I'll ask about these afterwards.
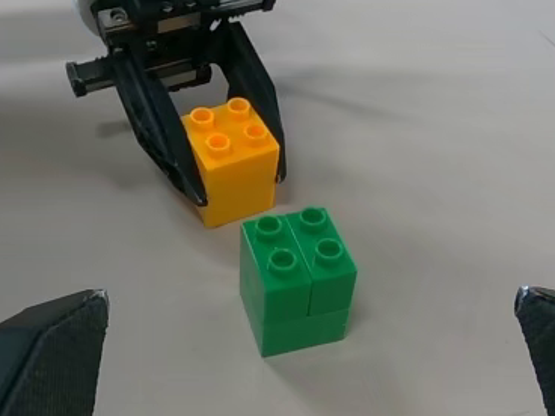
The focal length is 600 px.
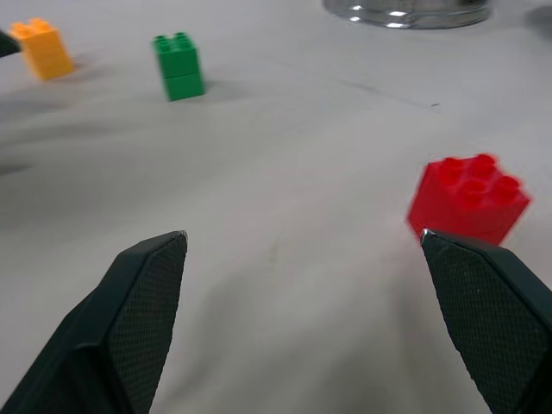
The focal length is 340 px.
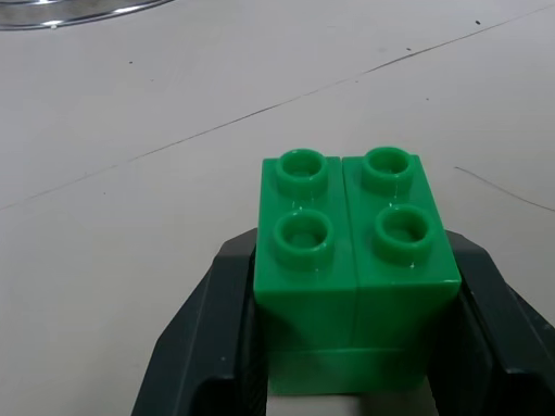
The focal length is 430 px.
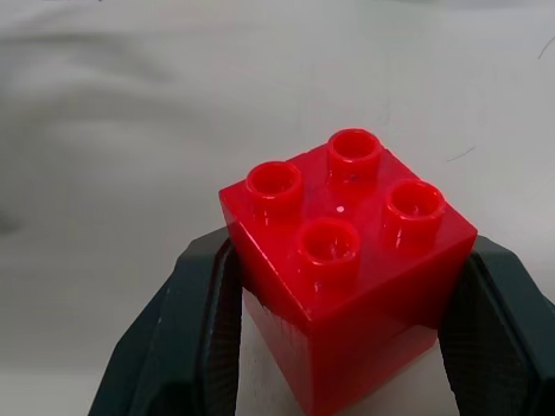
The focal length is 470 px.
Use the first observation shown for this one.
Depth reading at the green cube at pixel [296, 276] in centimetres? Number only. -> 18.2
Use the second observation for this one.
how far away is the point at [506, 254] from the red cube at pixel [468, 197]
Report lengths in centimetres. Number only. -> 5.5
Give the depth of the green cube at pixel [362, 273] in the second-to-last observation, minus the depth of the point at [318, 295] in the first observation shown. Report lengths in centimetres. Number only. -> -11.9
